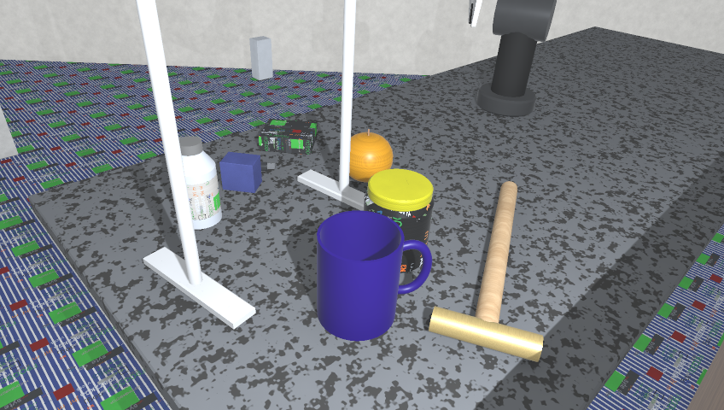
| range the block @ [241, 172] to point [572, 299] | 471 mm |
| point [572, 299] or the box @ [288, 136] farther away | the box @ [288, 136] |
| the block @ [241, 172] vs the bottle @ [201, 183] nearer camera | the bottle |
